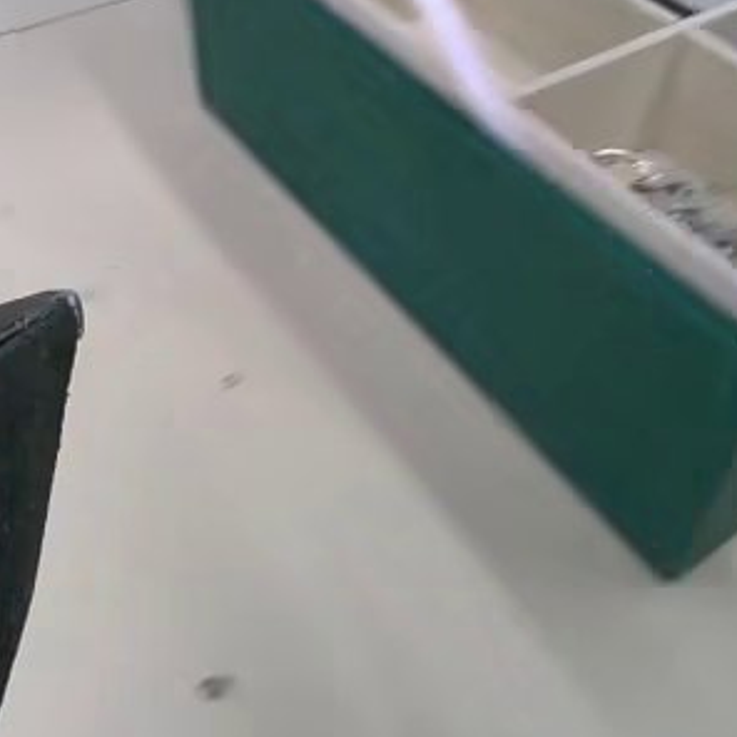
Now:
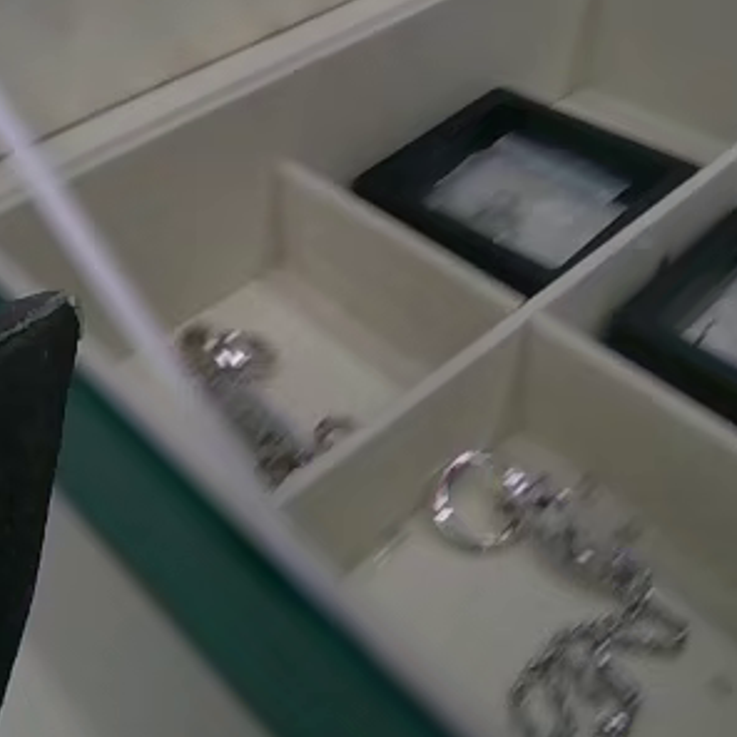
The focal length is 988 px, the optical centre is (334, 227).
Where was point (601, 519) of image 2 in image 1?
[722, 215]
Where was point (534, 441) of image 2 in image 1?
[668, 156]
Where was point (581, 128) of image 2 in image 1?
out of view
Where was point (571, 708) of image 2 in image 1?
hidden
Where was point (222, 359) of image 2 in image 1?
hidden
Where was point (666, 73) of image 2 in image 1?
out of view
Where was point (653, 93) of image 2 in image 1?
out of view
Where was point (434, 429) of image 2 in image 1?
[589, 105]
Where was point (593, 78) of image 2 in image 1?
out of view
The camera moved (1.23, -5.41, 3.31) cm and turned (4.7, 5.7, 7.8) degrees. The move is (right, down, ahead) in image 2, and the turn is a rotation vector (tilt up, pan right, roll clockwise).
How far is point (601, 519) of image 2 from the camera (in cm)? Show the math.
Same point in image 1: (722, 215)
Lens distortion: small
Corrected for the turn = (722, 215) rotated by (-4.7, -5.7, -7.8) degrees = (613, 251)
Parallax in y = 251 - 519 = -268 px
Pixels from centre = 251 - 227 = 24 px
Depth = (focal length * move down - pixels from centre * move ahead) / parallax = (988 * (-5.41) - 24 * 3.31) / (-268) = (-5345.08 - 79.44) / (-268) = -5424.52 / (-268) = 20.2 cm
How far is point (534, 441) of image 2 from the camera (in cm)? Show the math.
Same point in image 1: (668, 156)
Lens distortion: small
Corrected for the turn = (668, 156) rotated by (-4.7, -5.7, -7.8) degrees = (554, 201)
Parallax in y = 201 - 441 = -240 px
Pixels from centre = 201 - 227 = -26 px
Depth = (focal length * move down - pixels from centre * move ahead) / parallax = (988 * (-5.41) - (-26) * 3.31) / (-240) = (-5345.08 - (-86.06)) / (-240) = -5259.02 / (-240) = 21.9 cm
